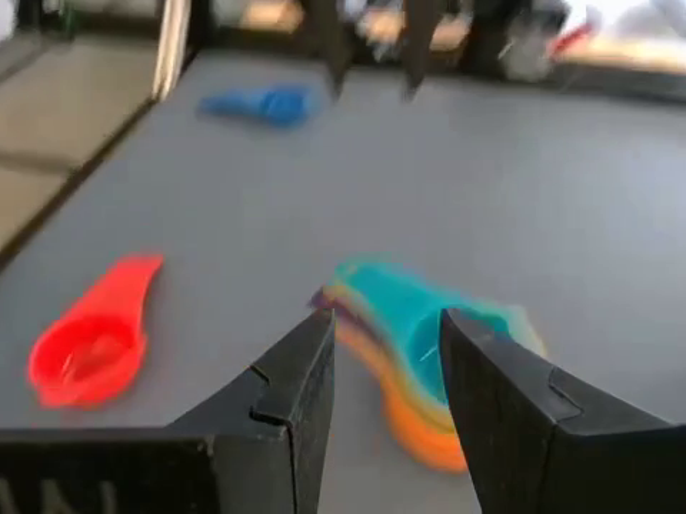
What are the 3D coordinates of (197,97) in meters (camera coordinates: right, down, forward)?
(-0.188, -0.206, 0.611)

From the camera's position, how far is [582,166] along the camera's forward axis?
1.616 feet

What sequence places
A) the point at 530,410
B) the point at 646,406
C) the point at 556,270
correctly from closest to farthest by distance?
the point at 530,410
the point at 646,406
the point at 556,270

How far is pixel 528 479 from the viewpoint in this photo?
65mm

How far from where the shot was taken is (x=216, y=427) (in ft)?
0.193

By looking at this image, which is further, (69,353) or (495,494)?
(69,353)

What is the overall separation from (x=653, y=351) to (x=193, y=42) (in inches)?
26.56

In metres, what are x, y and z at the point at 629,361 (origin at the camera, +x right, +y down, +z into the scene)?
(0.204, 0.075, 0.325)

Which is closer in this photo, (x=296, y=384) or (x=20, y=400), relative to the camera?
(x=296, y=384)

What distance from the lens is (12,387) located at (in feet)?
1.048

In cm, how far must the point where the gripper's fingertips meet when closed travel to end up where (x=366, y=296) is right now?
17.8

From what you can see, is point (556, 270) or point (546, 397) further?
point (556, 270)

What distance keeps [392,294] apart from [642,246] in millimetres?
267

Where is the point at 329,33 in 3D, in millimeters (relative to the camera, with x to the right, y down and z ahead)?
(-7, -114, 238)

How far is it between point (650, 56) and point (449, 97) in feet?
1.066

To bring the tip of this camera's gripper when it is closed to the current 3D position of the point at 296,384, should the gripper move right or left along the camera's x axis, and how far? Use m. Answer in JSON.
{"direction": "left", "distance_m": 0.020}

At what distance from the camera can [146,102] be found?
606 millimetres

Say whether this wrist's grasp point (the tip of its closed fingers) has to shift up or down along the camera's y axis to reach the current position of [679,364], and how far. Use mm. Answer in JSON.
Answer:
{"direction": "down", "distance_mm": 57}

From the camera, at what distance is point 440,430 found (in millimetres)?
233

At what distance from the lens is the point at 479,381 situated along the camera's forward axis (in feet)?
0.267

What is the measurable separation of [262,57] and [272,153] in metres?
0.260

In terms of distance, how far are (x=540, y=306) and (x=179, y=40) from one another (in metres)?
0.549

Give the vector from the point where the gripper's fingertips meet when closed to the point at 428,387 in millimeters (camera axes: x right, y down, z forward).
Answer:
(30, 48, 130)

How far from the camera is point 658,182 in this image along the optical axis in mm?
472

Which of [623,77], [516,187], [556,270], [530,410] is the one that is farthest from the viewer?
[623,77]

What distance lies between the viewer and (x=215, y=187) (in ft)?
1.556

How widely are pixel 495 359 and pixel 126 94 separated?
2.241 ft
